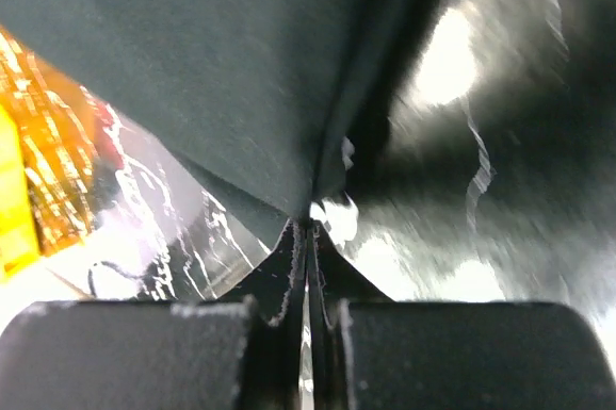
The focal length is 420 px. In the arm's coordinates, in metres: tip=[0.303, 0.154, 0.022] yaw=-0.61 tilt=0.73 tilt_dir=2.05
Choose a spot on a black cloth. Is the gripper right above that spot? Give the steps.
Black cloth: at (239, 33)
Where the gripper would land: (328, 210)
Offset right in the image ≈ -0.030 m
Offset up in the image ≈ 0.063 m
Image right, in the arm's axes = (cos(yaw), sin(yaw)) = (cos(-0.61), sin(-0.61)) = (0.820, -0.573)
Image up, in the arm's axes = (-sin(yaw), cos(yaw)) = (0.573, 0.820)
Move = offset right * image right + offset up * image up = -0.030 * (0.820, -0.573) + 0.063 * (0.573, 0.820) = (0.011, 0.069) m
Goal = tip + move = (0.303, 0.154) + (0.011, 0.069) = (0.314, 0.223) m
Length of the move = sqrt(0.011^2 + 0.069^2) = 0.070 m
Lined up (within 0.02 m)? 0.070 >= 0.02, so no
